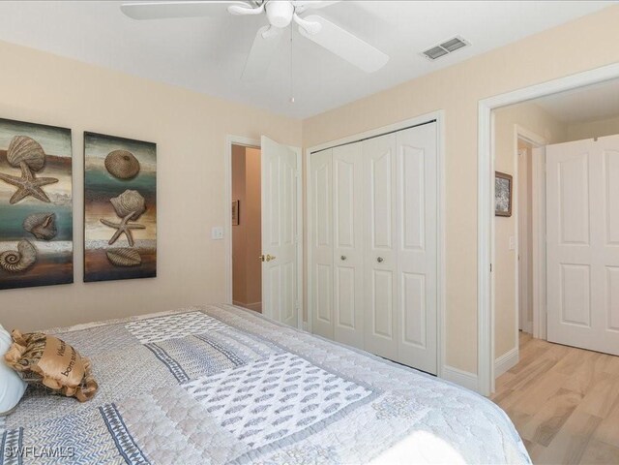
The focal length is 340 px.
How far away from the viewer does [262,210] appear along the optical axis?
10.1ft

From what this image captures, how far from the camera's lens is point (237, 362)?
4.22 feet

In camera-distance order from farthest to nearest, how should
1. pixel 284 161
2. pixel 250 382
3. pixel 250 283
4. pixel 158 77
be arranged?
pixel 250 283 > pixel 284 161 > pixel 158 77 > pixel 250 382

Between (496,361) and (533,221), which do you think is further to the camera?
(533,221)

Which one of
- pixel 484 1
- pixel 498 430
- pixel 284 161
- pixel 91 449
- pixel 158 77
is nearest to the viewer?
pixel 91 449

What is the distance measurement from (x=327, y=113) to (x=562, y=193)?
259cm

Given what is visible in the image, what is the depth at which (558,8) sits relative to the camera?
1.88 metres

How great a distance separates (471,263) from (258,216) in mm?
3070

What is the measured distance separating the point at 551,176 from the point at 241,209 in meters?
3.74

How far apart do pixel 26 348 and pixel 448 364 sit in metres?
2.57

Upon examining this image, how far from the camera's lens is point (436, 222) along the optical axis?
2650 mm

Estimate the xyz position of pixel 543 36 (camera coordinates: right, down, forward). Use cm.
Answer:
(146, -122, 210)

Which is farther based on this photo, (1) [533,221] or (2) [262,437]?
(1) [533,221]

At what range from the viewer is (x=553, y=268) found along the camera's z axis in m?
3.56

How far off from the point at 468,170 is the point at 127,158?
2.61 m

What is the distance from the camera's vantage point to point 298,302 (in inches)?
147

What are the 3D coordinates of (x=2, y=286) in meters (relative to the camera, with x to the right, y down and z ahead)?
(-1.98, 0.35, 2.16)

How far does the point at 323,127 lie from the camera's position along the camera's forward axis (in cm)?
360

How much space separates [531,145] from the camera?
3.65 metres

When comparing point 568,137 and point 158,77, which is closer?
point 158,77

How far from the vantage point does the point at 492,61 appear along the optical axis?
2.32 meters

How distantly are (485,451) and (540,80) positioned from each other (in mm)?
2206

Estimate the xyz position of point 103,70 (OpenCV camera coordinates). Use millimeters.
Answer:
(-1574, -1235, 2562)
